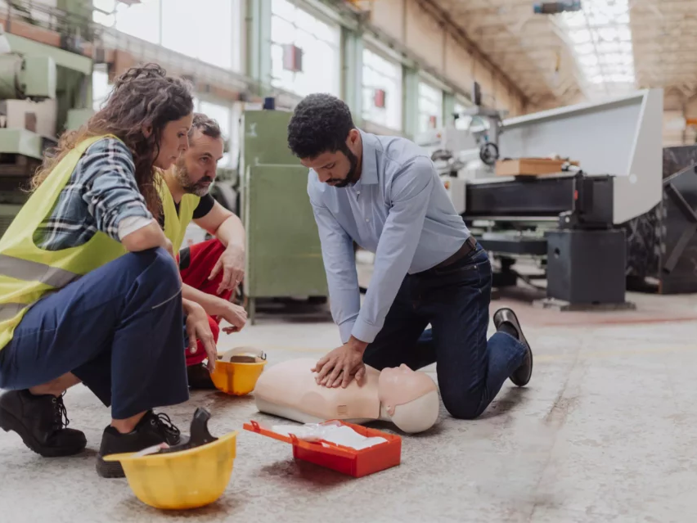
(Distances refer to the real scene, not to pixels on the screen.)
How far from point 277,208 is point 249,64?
5.08 m

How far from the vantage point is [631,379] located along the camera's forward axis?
2465mm

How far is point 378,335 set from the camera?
2207 millimetres

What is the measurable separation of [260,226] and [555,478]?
253 cm

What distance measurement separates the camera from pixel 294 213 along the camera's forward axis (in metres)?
3.78

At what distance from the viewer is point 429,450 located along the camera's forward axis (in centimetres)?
170

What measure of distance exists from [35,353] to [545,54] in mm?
16926

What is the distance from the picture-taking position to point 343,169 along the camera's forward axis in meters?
1.79

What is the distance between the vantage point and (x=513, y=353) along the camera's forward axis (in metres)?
2.14

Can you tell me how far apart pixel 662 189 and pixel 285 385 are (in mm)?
3916

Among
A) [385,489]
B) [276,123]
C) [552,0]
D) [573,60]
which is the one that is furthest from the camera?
[573,60]

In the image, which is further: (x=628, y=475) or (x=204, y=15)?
(x=204, y=15)

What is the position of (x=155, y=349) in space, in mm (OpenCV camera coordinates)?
(-400, 182, 1429)

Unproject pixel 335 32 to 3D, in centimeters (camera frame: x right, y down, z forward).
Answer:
(-21, -358, 1065)

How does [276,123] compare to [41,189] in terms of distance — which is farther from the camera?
[276,123]

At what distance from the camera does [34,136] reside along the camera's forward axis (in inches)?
172

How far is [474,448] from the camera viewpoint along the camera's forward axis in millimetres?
1713

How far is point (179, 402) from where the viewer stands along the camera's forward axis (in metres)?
1.50

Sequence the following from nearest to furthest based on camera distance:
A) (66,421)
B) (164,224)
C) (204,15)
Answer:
(66,421), (164,224), (204,15)

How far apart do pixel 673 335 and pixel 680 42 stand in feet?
48.9

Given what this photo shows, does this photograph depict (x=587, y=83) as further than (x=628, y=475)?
Yes

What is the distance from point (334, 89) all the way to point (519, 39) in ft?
22.5

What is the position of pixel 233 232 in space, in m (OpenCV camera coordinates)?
(-0.40, -0.10, 2.36)
